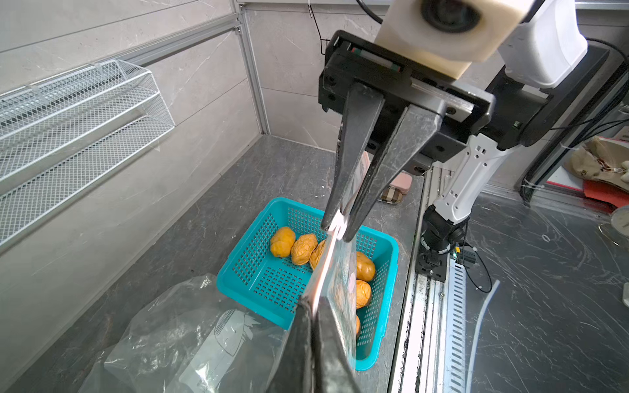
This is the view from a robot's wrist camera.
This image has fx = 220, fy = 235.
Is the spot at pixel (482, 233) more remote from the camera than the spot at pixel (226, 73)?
No
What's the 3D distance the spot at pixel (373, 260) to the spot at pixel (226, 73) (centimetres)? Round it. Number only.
76
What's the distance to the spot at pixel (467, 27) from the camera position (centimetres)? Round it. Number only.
7
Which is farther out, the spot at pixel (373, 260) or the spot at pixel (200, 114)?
spot at pixel (200, 114)
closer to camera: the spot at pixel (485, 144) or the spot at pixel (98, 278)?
spot at pixel (485, 144)
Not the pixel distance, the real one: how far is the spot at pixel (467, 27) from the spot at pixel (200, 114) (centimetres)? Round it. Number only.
81
